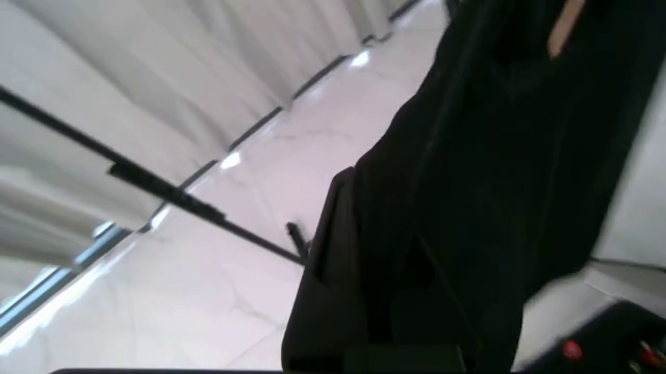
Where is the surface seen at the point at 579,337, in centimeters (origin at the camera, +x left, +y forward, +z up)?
(-43.4, 58.1, -25.7)

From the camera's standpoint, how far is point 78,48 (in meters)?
1.103

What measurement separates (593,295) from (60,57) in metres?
1.575

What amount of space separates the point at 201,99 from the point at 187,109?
7.1cm

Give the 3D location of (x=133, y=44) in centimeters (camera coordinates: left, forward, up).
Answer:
(69.0, 117.7, 51.4)

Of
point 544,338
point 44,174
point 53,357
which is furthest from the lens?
point 53,357

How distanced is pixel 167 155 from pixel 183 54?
46.3 cm

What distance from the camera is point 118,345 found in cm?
140.6

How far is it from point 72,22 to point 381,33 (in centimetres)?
114.4

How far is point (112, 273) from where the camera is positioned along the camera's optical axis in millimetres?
1631

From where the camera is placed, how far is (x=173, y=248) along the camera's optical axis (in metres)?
1.525

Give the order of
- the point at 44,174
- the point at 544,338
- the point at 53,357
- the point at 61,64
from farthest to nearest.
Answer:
the point at 53,357, the point at 44,174, the point at 61,64, the point at 544,338

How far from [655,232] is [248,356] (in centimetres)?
119.8

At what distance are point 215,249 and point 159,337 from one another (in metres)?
0.397

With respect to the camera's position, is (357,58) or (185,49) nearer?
(185,49)

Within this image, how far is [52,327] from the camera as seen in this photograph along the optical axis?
1.651 m

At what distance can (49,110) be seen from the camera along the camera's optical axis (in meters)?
1.187

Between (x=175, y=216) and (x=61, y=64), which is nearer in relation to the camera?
(x=61, y=64)

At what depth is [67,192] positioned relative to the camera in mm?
1345

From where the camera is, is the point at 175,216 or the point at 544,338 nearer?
the point at 544,338

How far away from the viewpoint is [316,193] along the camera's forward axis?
131.0 centimetres

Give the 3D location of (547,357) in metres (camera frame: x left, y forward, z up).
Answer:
(-0.387, 0.593, -0.299)

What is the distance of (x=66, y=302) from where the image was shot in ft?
5.538
